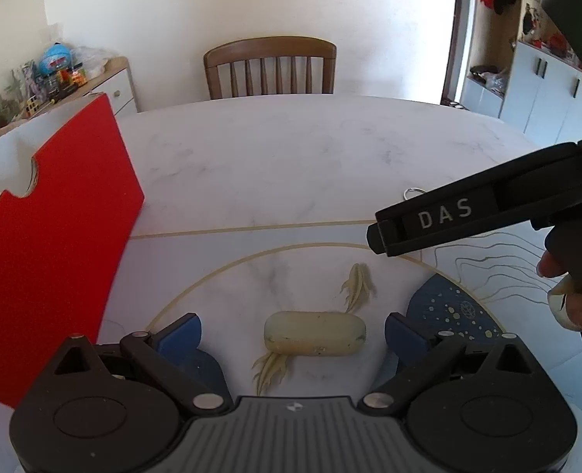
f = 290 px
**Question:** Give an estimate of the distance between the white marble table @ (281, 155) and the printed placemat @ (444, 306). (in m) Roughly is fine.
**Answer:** The distance is about 0.21 m.

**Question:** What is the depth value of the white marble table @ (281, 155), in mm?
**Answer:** Its depth is about 290 mm.

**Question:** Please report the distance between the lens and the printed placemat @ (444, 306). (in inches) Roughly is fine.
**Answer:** Around 6 in.

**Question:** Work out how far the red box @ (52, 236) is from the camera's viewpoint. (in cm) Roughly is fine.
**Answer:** Depth: 12 cm.

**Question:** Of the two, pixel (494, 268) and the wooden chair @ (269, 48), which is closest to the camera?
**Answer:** pixel (494, 268)

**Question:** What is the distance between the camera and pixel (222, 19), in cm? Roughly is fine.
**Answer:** About 80 cm from the camera.

